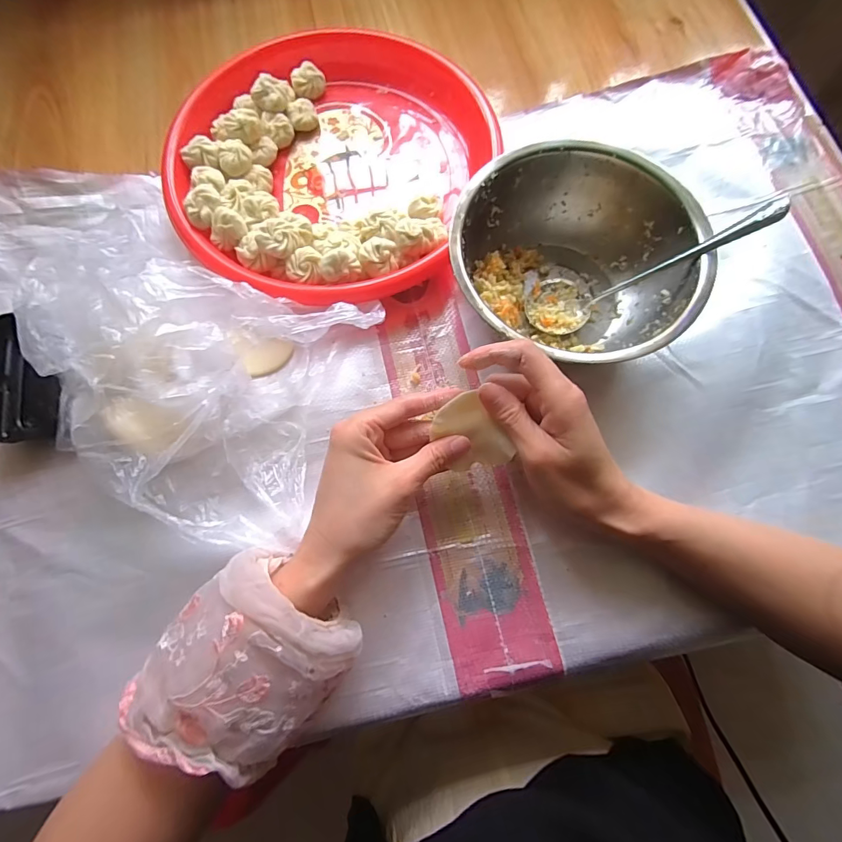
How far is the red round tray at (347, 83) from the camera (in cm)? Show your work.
Edges: (161, 156), (499, 154)
Physical size parallel to the image plane ~ 30.9 cm
Size in the image = sqrt((499 - 161)**2 + (156 - 154)**2) = 338 px
Focal length ~ 420 px
Distance from the camera = focal length * physical size / size in the image = 420 * 30.9 / 338 = 38.4 cm
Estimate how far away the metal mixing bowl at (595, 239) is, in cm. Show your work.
Edges: (449, 251), (717, 253)
Physical size parallel to the image plane ~ 21.5 cm
Size in the image = sqrt((717 - 449)**2 + (253 - 251)**2) = 268 px
Distance from the camera = focal length * physical size / size in the image = 420 * 21.5 / 268 = 33.7 cm
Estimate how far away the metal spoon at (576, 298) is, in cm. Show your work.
Edges: (523, 306), (784, 218)
Physical size parallel to the image plane ~ 20.9 cm
Size in the image = sqrt((784 - 523)**2 + (306 - 218)**2) = 275 px
Distance from the camera = focal length * physical size / size in the image = 420 * 20.9 / 275 = 31.9 cm
